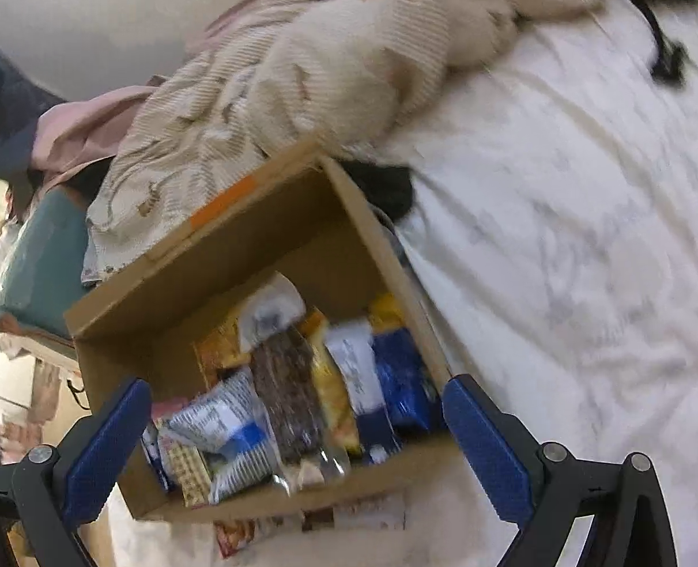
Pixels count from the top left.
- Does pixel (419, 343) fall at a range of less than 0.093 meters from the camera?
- no
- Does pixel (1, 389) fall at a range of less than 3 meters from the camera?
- yes
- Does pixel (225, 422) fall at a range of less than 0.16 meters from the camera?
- no
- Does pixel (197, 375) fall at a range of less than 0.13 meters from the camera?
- no
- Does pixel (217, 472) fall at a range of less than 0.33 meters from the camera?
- yes
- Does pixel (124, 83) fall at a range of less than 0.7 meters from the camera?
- no
